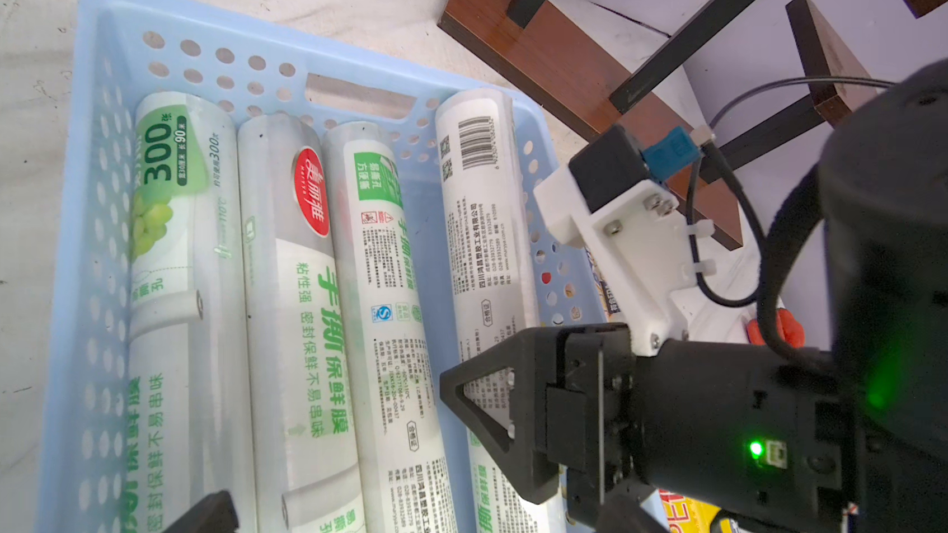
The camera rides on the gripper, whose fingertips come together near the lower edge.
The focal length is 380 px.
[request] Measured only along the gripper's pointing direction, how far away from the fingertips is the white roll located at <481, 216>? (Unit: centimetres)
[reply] Still 14.5 cm.
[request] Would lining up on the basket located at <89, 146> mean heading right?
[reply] no
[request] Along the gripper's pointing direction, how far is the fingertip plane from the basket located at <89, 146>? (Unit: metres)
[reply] 0.088 m or so.
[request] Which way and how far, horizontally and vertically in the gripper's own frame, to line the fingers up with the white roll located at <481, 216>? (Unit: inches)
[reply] The gripper should go 1.3 in to the right and 1.3 in up.
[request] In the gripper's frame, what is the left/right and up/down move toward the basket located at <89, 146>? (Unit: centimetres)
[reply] The alignment correction needed for the basket located at <89, 146> in the end effector's frame is 12.4 cm to the left and 7.4 cm up.
